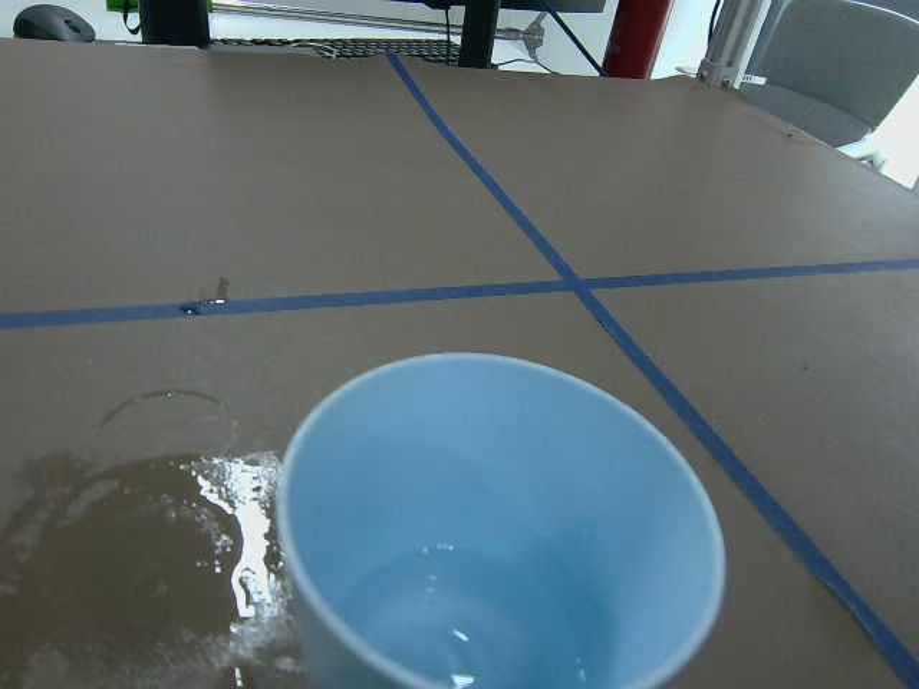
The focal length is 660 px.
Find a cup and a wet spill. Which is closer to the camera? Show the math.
Cup: at (496, 516), depth: about 16.3 cm
Wet spill: at (236, 516), depth: about 20.3 cm
Comparison: 16.3 < 20.3
Closer: cup
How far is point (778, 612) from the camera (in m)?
0.21
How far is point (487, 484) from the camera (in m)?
0.16
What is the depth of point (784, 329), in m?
0.35
